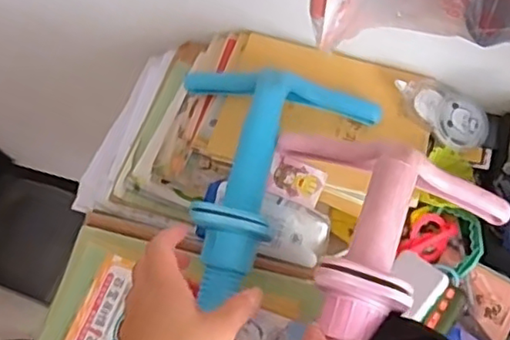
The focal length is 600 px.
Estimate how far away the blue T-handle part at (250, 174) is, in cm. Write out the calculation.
Edge pixels: (211, 72), (211, 311)
Real size ≈ 21.6 cm
Apparent size = 311 - 72 = 239 px
Depth = focal length · real size / apparent size = 600 · 21.6 / 239 = 54.2 cm
